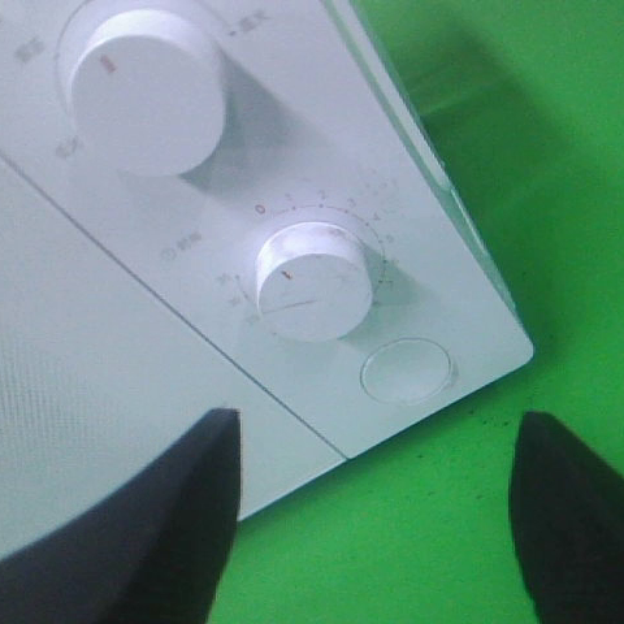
Tell me if the tool tip is pointed at the white knob at x=313, y=278 with no more than 0.8 cm of miss. Yes or no? -> No
Tell me if the tool tip is pointed at the round button at x=408, y=369 with no more than 3.4 cm of miss. Yes or no? -> No
If the hand keeps moving straight where it points, how far until the fingertips are level with the white knob at x=313, y=278? Answer in cm. -> 8 cm
What is the depth value of the round button at x=408, y=369? Answer in cm. -> 25 cm
